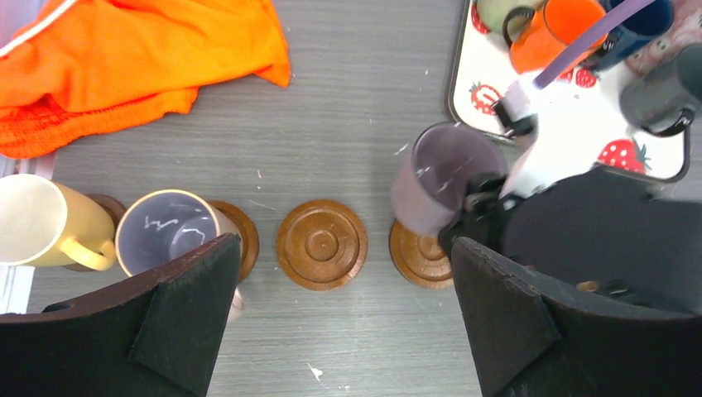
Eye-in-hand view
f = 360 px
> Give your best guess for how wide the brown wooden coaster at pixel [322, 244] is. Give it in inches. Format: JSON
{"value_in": 4}
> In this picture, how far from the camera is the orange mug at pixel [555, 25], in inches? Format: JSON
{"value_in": 18}
